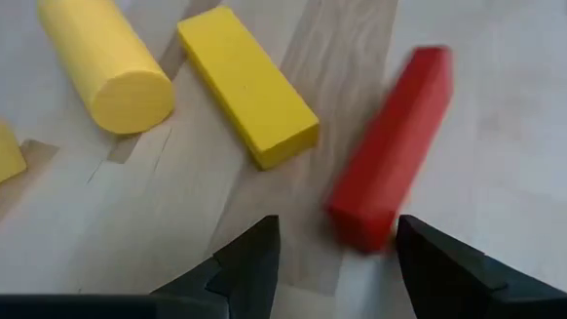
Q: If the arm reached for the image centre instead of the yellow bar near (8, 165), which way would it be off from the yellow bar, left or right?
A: Right.
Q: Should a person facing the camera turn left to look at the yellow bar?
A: No.
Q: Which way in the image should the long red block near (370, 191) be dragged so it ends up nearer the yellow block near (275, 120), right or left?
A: Left.
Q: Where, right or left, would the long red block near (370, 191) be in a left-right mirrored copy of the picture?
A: Left.
